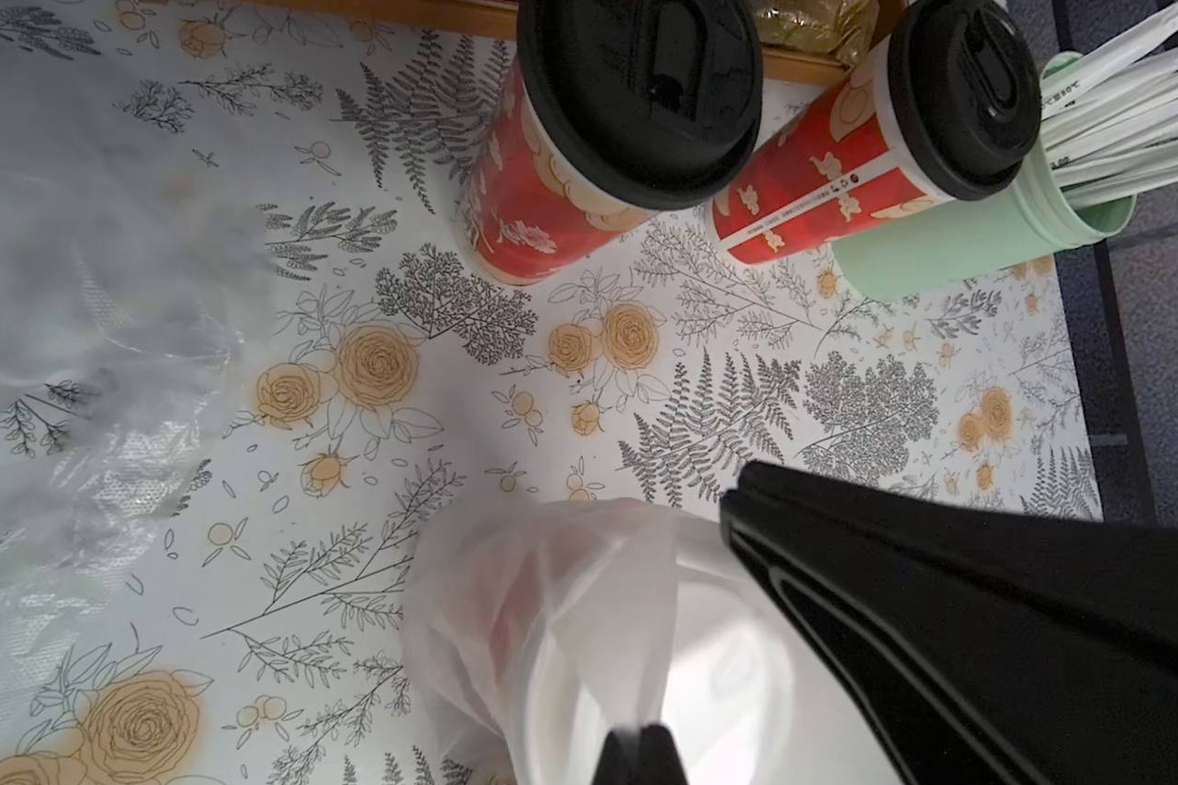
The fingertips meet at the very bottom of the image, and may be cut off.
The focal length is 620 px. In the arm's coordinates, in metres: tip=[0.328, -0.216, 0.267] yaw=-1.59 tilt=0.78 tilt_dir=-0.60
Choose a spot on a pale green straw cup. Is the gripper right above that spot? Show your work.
Pale green straw cup: pixel (973, 243)
Spot straight below the gripper: (388, 585)
Gap right in the picture ≈ 0.321 m
Gap up in the picture ≈ 0.188 m
Picture right, in the arm's axes = (cos(yaw), sin(yaw)) = (cos(-1.59), sin(-1.59)) = (-0.019, -1.000)
Picture up, in the arm's axes = (-sin(yaw), cos(yaw)) = (1.000, -0.019)
Move = gap right * picture right + gap up * picture up = 0.321 * (-0.019, -1.000) + 0.188 * (1.000, -0.019) = (0.182, -0.325) m
New position = tip + move = (0.328, -0.216) + (0.182, -0.325) = (0.510, -0.541) m
Distance to move = sqrt(0.182^2 + (-0.325)^2) = 0.372 m
Lined up (within 0.02 m)? 0.372 >= 0.02, so no
